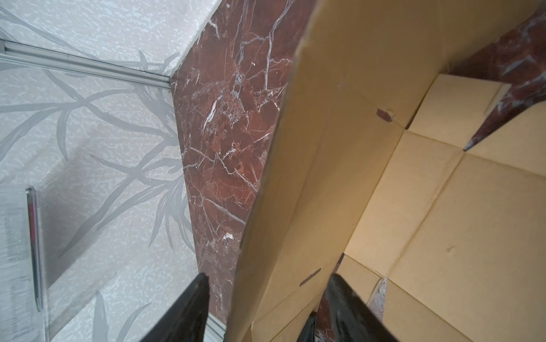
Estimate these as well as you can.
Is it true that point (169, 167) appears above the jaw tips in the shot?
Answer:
yes
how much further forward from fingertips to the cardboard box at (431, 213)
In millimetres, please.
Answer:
92
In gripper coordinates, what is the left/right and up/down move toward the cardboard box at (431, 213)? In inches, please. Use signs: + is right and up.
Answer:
[6.4, -1.2]
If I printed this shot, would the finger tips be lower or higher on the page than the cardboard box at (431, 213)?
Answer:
lower
